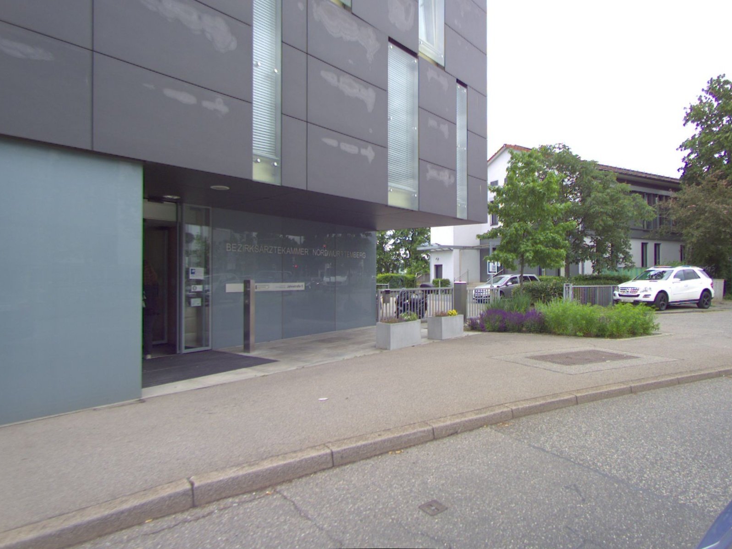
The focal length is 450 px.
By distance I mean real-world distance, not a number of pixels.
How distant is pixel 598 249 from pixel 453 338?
622 inches

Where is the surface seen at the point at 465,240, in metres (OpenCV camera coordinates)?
(7.50, -2.48, 33.96)

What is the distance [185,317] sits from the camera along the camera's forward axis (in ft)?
28.9

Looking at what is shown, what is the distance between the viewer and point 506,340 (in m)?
9.41

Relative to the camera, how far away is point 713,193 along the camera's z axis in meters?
24.2

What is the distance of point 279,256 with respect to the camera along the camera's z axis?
34.8 ft

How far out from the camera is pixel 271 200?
8.50 m

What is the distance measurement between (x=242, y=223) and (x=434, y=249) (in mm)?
27242

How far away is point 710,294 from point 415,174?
16.8 m

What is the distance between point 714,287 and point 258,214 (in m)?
24.4

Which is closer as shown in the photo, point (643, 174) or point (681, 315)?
point (681, 315)

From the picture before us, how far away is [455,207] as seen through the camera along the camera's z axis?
34.4 feet

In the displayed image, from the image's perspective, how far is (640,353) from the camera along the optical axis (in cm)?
747

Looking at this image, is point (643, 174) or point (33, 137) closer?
point (33, 137)

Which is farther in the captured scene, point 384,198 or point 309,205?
point 309,205

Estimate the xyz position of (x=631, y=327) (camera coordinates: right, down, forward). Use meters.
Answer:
(6.71, 1.29, 11.19)

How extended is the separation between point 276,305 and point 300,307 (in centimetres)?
72

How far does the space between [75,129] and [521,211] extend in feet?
39.2

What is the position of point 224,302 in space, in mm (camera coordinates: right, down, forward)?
(-2867, 551, 9397)

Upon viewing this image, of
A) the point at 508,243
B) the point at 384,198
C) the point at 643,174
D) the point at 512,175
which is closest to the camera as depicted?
the point at 384,198

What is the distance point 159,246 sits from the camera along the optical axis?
1028 cm

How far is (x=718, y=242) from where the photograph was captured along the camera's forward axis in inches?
910

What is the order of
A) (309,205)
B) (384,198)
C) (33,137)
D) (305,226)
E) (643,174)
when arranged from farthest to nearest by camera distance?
(643,174) > (305,226) > (309,205) > (384,198) > (33,137)
